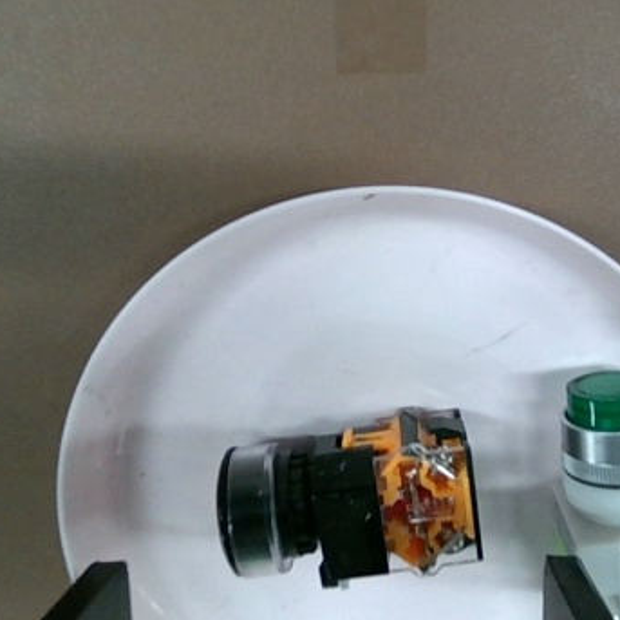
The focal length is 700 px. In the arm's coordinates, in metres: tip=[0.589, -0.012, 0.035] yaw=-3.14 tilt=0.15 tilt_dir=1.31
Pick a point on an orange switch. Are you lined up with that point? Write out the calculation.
Orange switch: pixel (364, 512)
Spot straight below the gripper: (347, 539)
Gap right in the image ≈ 0.005 m
Gap up in the image ≈ 0.007 m
Image right, in the arm's axes = (cos(yaw), sin(yaw)) = (cos(-3.14), sin(-3.14)) = (-1.000, -0.002)
Image up, in the arm's axes = (-sin(yaw), cos(yaw)) = (0.002, -1.000)
Move = gap right × image right + gap up × image up = 0.005 × (-1.000, -0.002) + 0.007 × (0.002, -1.000) = (-0.005, -0.007) m
Target = tip + move = (0.589, -0.012) + (-0.005, -0.007) = (0.584, -0.019) m
Length of the move = √((-0.005)² + (-0.007)²) = 0.009 m
Lined up (within 0.02 m)? 0.009 < 0.02, so yes
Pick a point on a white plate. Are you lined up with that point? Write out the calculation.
White plate: pixel (255, 302)
Spot straight below the gripper: (347, 539)
Gap right in the image ≈ -0.026 m
Gap up in the image ≈ 0.056 m
Image right, in the arm's axes = (cos(yaw), sin(yaw)) = (cos(-3.14), sin(-3.14)) = (-1.000, -0.002)
Image up, in the arm's axes = (-sin(yaw), cos(yaw)) = (0.002, -1.000)
Move = gap right × image right + gap up × image up = -0.026 × (-1.000, -0.002) + 0.056 × (0.002, -1.000) = (0.026, -0.056) m
Target = tip + move = (0.589, -0.012) + (0.026, -0.056) = (0.615, -0.068) m
Length of the move = √(0.026² + (-0.056)²) = 0.062 m
Lined up (within 0.02 m)? 0.062 ≥ 0.02, so no
